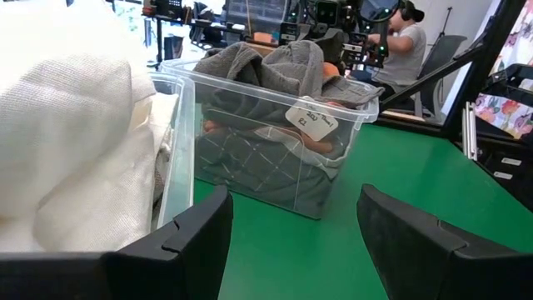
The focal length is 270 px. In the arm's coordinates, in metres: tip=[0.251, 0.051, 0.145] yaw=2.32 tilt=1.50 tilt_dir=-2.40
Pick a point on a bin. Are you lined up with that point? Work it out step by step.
Bin: at (276, 163)
Spot straight below the gripper: below the picture
Error right in the picture: about 0.013 m
Error up in the picture: about 0.221 m
Picture right, in the arm's axes = (cos(yaw), sin(yaw)) = (cos(2.32), sin(2.32)) = (-0.681, 0.732)
Picture up, in the arm's axes = (-sin(yaw), cos(yaw)) = (-0.732, -0.681)
Move = error right * picture right + error up * picture up = 0.013 * (-0.681, 0.732) + 0.221 * (-0.732, -0.681) = (-0.171, -0.141) m
Goal = tip + move = (0.251, 0.051) + (-0.171, -0.141) = (0.080, -0.090) m
Length of the move = sqrt((-0.171)^2 + (-0.141)^2) = 0.222 m
Lined up (within 0.02 m)? 0.222 >= 0.02, so no
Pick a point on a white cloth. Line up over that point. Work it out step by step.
White cloth: at (78, 148)
Spot straight below the gripper: below the picture
Error right in the picture: about -0.087 m
Error up in the picture: about 0.005 m
Picture right, in the arm's axes = (cos(yaw), sin(yaw)) = (cos(2.32), sin(2.32)) = (-0.681, 0.732)
Picture up, in the arm's axes = (-sin(yaw), cos(yaw)) = (-0.732, -0.681)
Move = error right * picture right + error up * picture up = -0.087 * (-0.681, 0.732) + 0.005 * (-0.732, -0.681) = (0.056, -0.067) m
Goal = tip + move = (0.251, 0.051) + (0.056, -0.067) = (0.307, -0.016) m
Length of the move = sqrt(0.056^2 + (-0.067)^2) = 0.087 m
Already lined up (within 0.02 m)? 0.087 >= 0.02, so no
